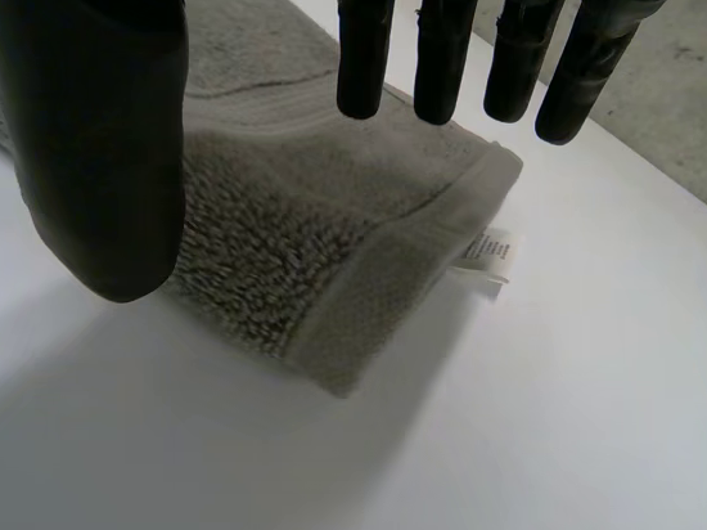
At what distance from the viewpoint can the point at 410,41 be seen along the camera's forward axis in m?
0.507

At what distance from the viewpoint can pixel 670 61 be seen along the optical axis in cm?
53.1

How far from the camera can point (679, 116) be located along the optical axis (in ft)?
1.799

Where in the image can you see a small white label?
[490, 255]

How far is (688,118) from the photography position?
1.790 ft

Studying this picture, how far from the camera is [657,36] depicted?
1.727ft

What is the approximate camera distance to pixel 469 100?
1.521 ft
